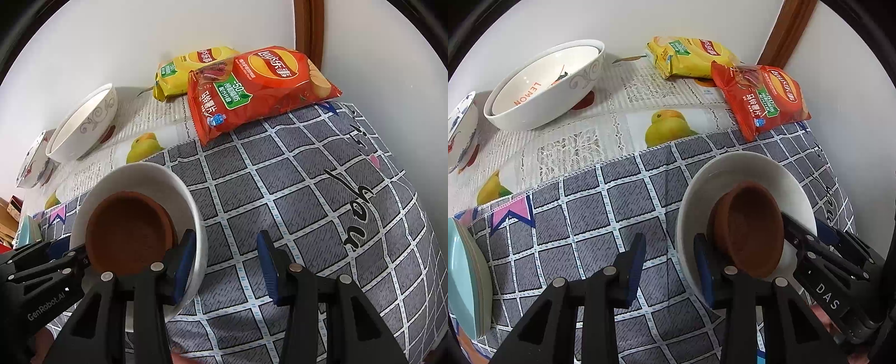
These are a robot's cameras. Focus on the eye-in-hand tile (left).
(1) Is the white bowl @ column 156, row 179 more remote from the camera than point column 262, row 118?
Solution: Nope
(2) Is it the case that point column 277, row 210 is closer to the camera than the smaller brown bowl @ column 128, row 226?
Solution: Nope
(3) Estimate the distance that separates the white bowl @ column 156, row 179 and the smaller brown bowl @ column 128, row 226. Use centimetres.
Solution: Looks like 4.2 cm.
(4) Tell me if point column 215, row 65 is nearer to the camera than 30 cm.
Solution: Yep
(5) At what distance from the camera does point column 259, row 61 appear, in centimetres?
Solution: 17.4 cm or so.
